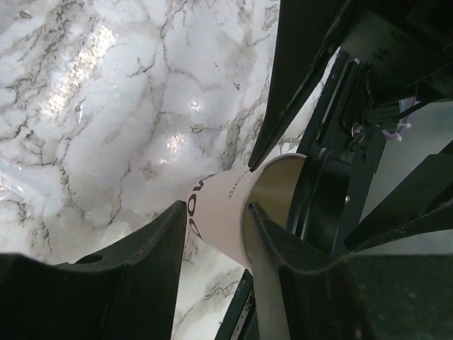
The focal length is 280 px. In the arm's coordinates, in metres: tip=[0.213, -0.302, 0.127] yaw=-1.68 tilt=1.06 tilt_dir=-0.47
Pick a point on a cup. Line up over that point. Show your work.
Cup: at (219, 198)
Where the gripper would land: (153, 203)
Gap right in the picture ≈ 0.025 m
Gap up in the picture ≈ 0.005 m
Picture right, in the arm's axes = (cos(yaw), sin(yaw)) = (cos(-1.68), sin(-1.68)) = (-0.109, -0.994)
Picture up, in the arm's axes = (-sin(yaw), cos(yaw)) = (0.994, -0.109)
Move = gap right × picture right + gap up × picture up = 0.025 × (-0.109, -0.994) + 0.005 × (0.994, -0.109) = (0.002, -0.025) m
Target = tip + move = (0.213, -0.302) + (0.002, -0.025) = (0.215, -0.327) m
Length of the move = √(0.002² + (-0.025)²) = 0.025 m
Lined up already (within 0.02 m)? 0.025 ≥ 0.02, so no
